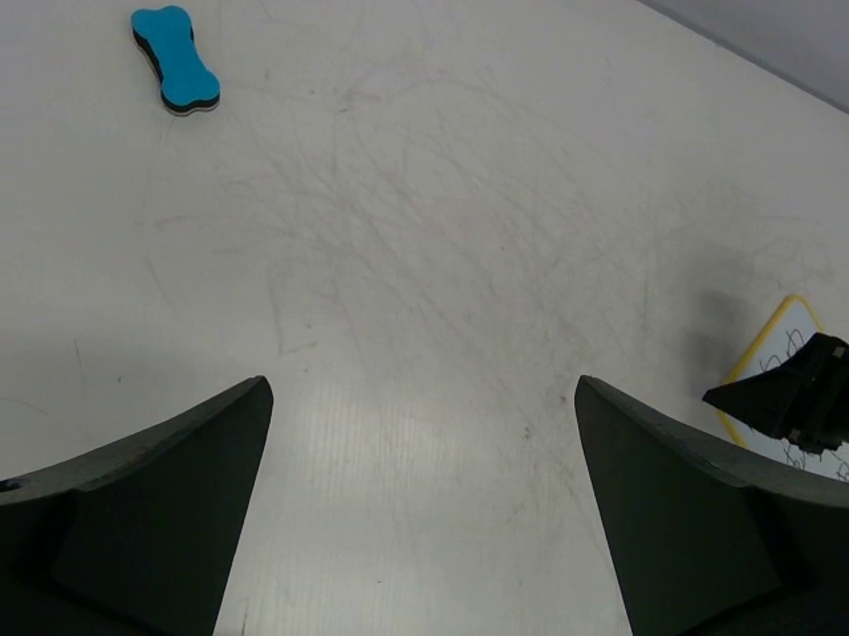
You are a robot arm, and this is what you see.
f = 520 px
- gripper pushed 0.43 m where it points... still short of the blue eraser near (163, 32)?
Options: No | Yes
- No
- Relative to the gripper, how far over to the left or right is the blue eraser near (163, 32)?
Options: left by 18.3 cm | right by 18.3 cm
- left by 18.3 cm
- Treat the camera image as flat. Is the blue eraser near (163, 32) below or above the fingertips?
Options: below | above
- above
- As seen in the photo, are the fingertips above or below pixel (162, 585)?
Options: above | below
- above
